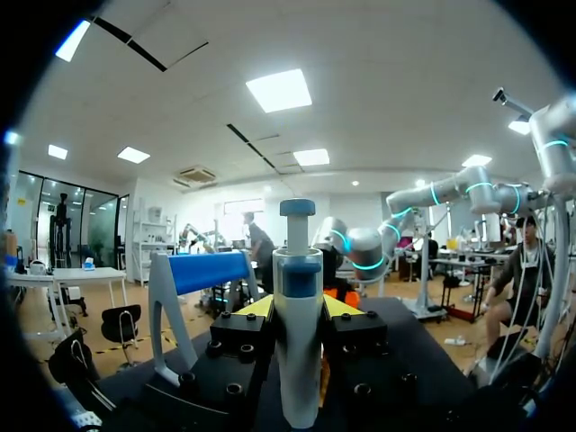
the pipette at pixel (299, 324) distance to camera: 8.4 cm
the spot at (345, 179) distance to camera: 445.6 cm
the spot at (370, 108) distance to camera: 194.0 cm
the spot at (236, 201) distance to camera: 615.2 cm
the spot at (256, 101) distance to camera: 184.2 cm
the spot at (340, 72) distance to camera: 139.9 cm
